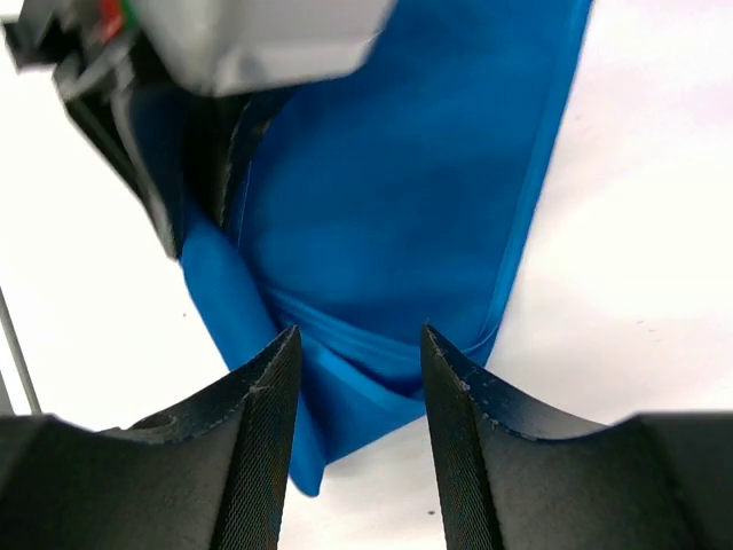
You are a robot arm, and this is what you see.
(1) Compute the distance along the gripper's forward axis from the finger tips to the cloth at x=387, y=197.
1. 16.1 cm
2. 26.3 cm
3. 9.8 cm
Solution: 3
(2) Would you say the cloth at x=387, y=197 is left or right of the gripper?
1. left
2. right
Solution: 2
